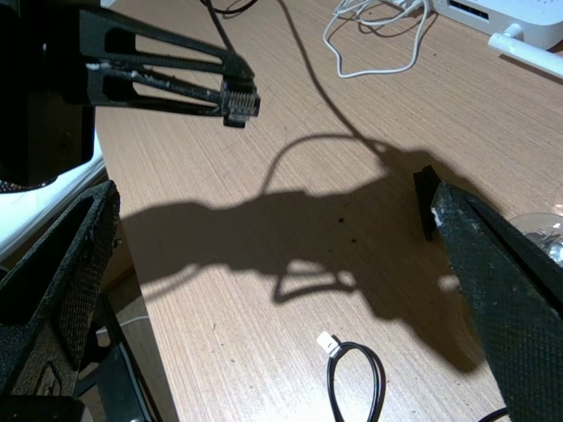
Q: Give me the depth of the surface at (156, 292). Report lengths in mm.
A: Around 424 mm.
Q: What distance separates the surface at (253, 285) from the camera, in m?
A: Around 0.376 m.
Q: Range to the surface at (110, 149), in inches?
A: Around 23.7 in.
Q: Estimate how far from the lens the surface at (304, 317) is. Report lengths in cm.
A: Around 33.9 cm.
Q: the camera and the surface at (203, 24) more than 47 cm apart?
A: Yes.
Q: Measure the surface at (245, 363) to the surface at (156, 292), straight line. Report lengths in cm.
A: Around 13.3 cm.
